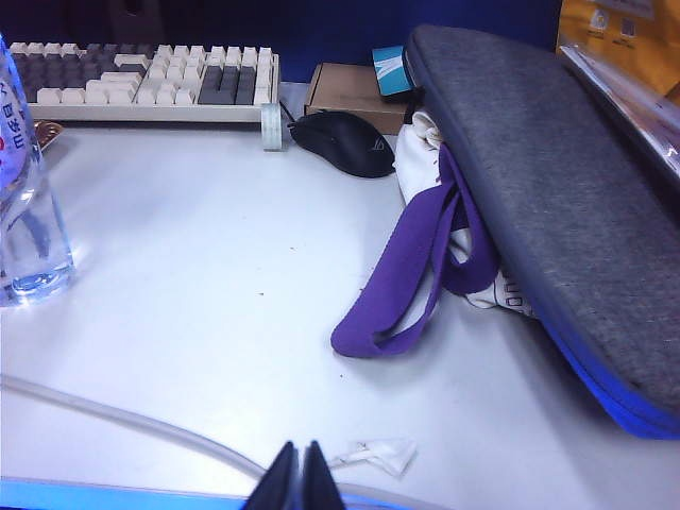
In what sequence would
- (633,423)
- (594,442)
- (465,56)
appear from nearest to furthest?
(633,423) < (594,442) < (465,56)

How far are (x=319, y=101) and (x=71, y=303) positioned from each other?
36.0 centimetres

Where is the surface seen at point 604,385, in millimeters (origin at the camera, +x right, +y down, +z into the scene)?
(108, 55, 203)

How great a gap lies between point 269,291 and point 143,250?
4.14 inches

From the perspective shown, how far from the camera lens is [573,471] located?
9.16 inches

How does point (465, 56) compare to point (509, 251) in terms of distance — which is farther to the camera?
point (465, 56)

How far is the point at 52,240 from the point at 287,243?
0.508ft

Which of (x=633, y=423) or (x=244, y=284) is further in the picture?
(x=244, y=284)

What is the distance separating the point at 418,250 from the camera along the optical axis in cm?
33.2

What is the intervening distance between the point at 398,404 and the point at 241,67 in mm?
452

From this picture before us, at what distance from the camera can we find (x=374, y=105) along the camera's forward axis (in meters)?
0.563

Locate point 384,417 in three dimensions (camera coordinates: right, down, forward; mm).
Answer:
(20, 85, 253)

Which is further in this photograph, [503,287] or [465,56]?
[465,56]

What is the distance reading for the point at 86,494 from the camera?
20.8 cm

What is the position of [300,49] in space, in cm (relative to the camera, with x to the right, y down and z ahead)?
(-6.4, -28.3, 67.1)

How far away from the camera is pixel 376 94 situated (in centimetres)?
59.2

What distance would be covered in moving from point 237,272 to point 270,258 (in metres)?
0.027

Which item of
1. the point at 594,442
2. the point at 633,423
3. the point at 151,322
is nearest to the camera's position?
the point at 633,423

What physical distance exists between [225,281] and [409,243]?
0.427ft

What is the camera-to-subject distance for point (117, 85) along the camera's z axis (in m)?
0.515

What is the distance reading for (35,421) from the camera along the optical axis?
24.1cm

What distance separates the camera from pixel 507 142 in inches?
13.27

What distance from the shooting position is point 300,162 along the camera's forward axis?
48.9 cm
